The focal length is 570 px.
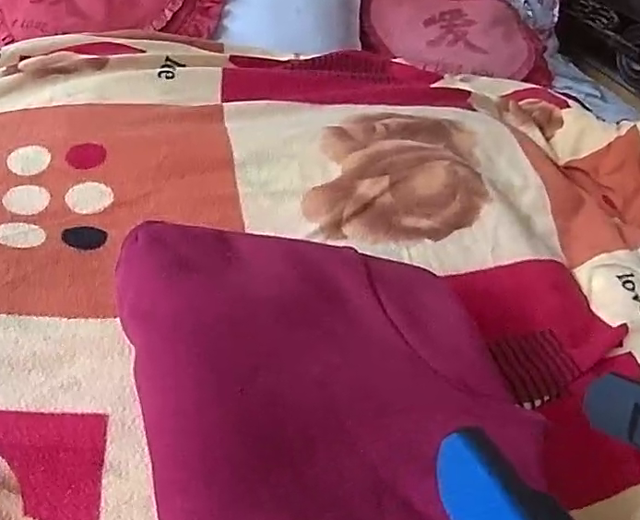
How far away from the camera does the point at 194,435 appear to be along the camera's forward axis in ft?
0.753

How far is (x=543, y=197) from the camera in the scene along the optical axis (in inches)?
21.17

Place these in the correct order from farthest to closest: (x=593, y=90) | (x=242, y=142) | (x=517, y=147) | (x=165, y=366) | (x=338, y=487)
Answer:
1. (x=593, y=90)
2. (x=517, y=147)
3. (x=242, y=142)
4. (x=165, y=366)
5. (x=338, y=487)

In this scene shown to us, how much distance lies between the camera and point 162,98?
525mm

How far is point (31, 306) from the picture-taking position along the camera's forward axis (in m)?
0.347

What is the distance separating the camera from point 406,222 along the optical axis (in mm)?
463

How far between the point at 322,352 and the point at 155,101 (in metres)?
0.347

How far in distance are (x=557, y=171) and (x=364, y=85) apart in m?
0.238

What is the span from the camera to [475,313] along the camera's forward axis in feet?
1.353

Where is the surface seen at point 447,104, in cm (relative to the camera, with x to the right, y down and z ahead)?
(15.8, -18.4, 65.1)

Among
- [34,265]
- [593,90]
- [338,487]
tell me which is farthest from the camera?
[593,90]

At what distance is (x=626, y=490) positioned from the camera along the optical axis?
301 mm

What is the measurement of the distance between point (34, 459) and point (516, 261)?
15.28 inches

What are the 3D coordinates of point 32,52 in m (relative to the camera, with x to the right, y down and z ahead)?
(-0.334, -0.254, 0.580)

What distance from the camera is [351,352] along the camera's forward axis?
0.947 ft

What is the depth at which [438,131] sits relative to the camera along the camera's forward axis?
552 mm

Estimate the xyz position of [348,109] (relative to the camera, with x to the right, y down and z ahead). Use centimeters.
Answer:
(3.2, -15.3, 56.4)

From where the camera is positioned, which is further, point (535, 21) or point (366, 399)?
point (535, 21)

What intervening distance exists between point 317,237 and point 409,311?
0.451 ft

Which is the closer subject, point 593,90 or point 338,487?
point 338,487

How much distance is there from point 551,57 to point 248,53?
35.07 inches

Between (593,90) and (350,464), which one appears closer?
(350,464)

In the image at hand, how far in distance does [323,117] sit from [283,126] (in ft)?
0.157
